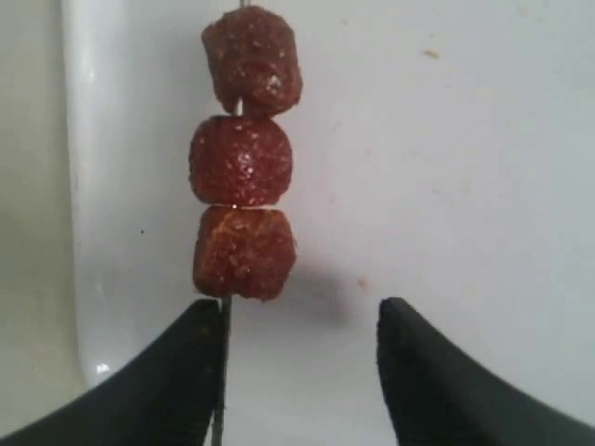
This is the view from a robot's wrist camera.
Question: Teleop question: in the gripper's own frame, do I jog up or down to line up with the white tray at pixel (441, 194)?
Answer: In the gripper's frame, pointing straight at the white tray at pixel (441, 194) requires the gripper to move up.

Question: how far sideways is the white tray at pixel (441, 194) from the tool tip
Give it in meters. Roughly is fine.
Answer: 0.04 m right or so.

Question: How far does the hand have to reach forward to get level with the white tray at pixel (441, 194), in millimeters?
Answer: The white tray at pixel (441, 194) is 15 mm ahead.

